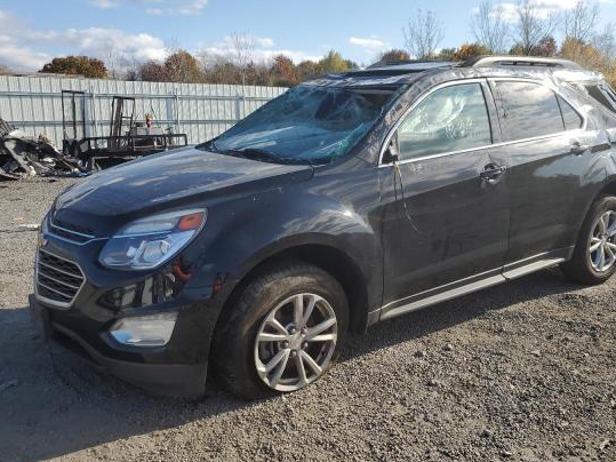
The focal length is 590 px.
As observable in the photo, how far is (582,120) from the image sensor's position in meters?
4.80

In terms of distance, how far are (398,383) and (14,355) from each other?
8.16 ft

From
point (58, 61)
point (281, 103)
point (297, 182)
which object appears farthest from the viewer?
point (58, 61)

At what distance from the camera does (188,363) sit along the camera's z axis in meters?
3.01

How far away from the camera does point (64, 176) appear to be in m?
14.1

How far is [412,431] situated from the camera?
9.87 ft

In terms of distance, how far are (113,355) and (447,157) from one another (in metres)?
2.34

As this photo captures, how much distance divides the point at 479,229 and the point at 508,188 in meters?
0.40

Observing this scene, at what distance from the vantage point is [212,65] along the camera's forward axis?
3986 cm

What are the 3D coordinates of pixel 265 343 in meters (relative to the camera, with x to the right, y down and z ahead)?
(-0.23, 0.62, 3.24)

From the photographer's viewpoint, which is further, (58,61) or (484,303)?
(58,61)

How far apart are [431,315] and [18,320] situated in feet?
10.2

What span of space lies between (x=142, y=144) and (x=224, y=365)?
566 inches

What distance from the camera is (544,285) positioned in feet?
17.2

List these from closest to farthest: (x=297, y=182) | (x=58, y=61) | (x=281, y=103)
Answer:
(x=297, y=182)
(x=281, y=103)
(x=58, y=61)

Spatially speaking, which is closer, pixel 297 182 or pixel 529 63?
pixel 297 182

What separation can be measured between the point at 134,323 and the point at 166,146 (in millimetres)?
14014

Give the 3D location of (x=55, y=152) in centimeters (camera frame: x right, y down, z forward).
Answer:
(-621, -193, 1471)

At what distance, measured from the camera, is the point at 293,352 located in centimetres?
334

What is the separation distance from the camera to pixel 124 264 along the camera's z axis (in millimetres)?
2953

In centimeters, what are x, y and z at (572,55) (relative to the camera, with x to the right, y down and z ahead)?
(1529, -1016, 3366)

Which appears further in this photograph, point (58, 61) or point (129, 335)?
point (58, 61)

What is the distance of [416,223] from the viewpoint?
12.0ft
